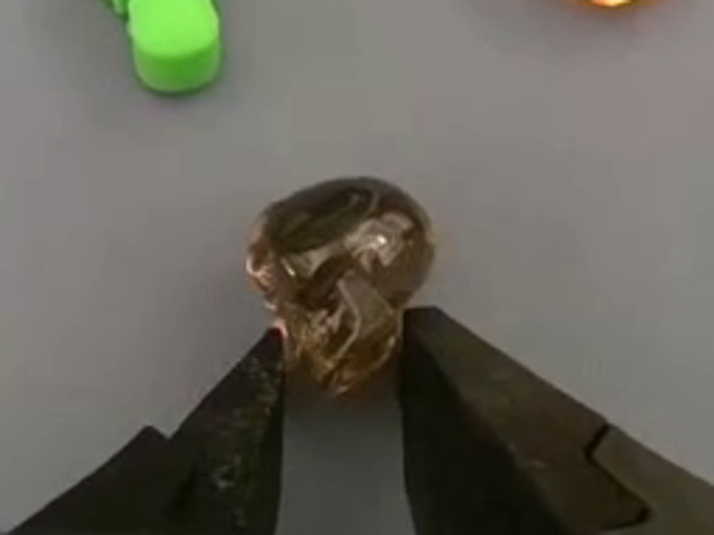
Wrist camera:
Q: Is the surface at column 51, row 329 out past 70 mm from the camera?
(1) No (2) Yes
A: 2
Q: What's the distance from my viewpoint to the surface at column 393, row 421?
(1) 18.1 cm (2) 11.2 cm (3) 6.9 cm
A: 2
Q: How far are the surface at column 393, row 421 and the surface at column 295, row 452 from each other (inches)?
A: 0.5 in
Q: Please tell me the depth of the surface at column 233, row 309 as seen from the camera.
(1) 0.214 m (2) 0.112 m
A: 2
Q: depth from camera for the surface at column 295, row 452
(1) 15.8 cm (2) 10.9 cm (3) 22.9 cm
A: 2
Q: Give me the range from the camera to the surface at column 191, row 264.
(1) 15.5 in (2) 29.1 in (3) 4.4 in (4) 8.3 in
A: 3
